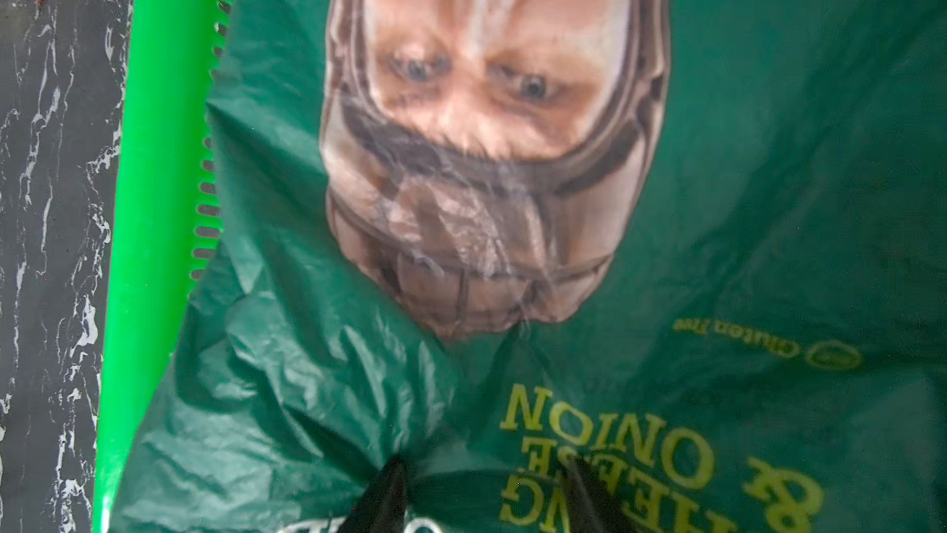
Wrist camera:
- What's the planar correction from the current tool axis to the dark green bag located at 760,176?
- right 6.7 centimetres and up 7.0 centimetres
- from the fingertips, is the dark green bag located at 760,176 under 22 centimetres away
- yes
